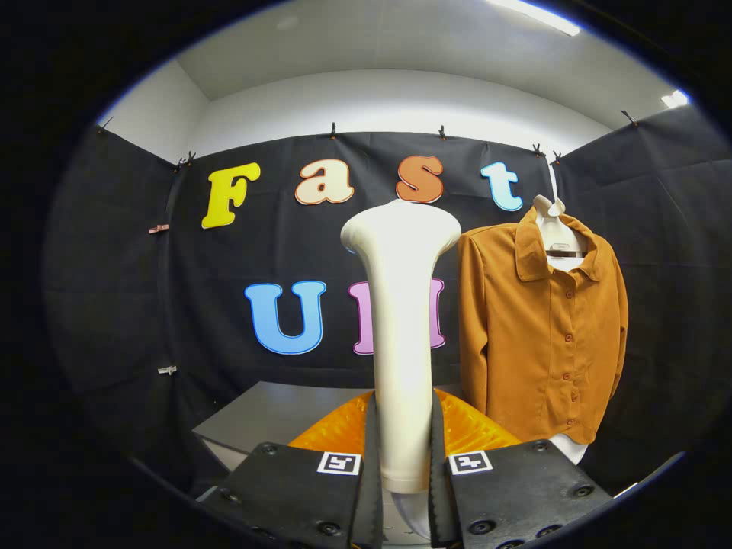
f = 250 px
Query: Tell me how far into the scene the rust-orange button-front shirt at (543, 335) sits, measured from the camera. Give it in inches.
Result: Approximately 14.3 in
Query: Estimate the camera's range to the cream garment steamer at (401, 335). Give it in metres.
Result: Approximately 0.127 m
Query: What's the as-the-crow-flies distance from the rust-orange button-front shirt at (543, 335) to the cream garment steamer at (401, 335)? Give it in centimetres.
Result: Approximately 39.5 cm
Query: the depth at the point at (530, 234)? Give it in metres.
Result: Approximately 0.389 m
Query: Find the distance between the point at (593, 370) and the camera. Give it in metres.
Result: Approximately 0.328 m
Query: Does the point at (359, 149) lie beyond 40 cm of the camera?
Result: Yes
